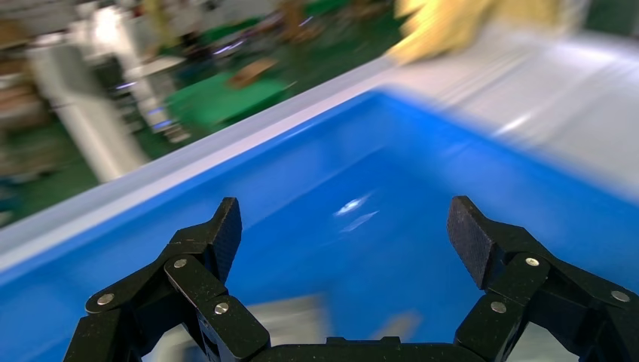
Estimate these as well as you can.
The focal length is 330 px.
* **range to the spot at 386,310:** 26 cm
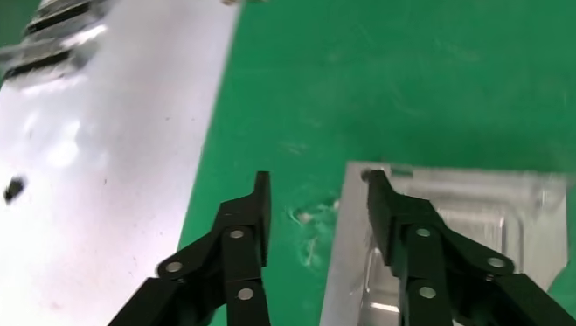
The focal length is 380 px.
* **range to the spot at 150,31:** 53 cm
